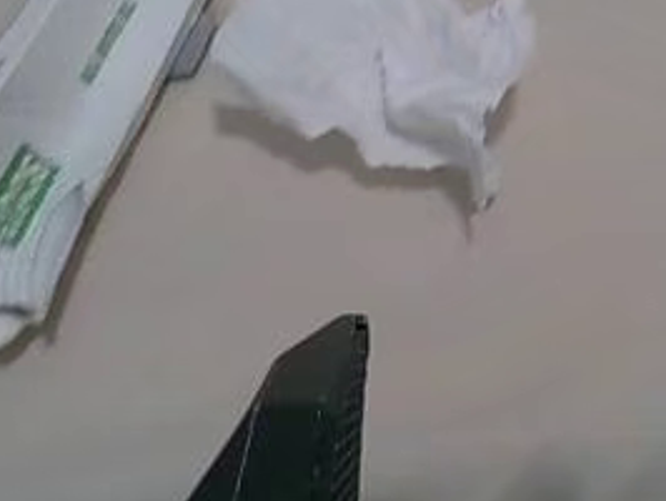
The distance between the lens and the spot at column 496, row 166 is 23.8 centimetres.
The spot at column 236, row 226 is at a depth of 21.9 centimetres.
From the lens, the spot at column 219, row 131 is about 23.4 centimetres away.
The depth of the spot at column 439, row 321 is 21.0 centimetres.
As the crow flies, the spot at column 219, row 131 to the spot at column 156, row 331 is 5.4 centimetres.
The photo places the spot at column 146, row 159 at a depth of 22.7 centimetres.
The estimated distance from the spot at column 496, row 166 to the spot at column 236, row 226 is 6.4 centimetres.
